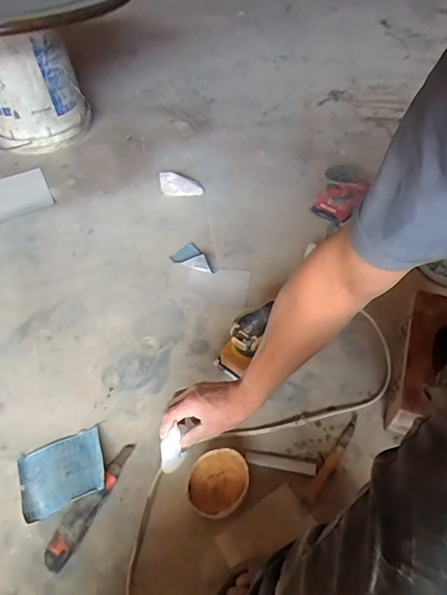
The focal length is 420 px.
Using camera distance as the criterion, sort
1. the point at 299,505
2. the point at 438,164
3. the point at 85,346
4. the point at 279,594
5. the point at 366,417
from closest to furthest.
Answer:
the point at 279,594, the point at 438,164, the point at 299,505, the point at 366,417, the point at 85,346

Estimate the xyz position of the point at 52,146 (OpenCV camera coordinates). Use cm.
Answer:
(-52.8, -46.7, 128.8)

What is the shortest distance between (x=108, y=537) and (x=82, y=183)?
36.44 inches

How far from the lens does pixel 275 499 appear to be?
0.640 m

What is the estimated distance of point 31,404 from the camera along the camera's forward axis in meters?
0.754

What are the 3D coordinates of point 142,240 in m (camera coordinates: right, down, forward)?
(-0.205, -0.143, 1.049)

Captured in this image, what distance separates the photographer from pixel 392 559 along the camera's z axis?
0.206 metres

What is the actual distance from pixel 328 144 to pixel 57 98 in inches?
32.80

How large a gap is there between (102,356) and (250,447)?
1.142 feet

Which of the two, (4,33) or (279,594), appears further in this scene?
(4,33)

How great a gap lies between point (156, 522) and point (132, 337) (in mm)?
358

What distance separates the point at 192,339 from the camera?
2.791 ft

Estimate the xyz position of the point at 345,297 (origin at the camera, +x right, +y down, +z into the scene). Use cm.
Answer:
(12.8, 0.0, 43.6)

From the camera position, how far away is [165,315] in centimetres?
88.9

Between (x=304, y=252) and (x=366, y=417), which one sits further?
(x=304, y=252)

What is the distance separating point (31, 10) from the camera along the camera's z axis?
3.007ft

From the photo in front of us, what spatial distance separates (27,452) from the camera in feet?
2.331

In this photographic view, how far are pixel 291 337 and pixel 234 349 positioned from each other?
0.247m

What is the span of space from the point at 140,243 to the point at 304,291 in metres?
0.667

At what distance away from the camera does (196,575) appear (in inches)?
22.68

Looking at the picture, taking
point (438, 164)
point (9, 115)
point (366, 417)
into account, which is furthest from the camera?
point (9, 115)

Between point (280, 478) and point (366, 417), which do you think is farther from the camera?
point (366, 417)

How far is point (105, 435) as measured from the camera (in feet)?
2.376
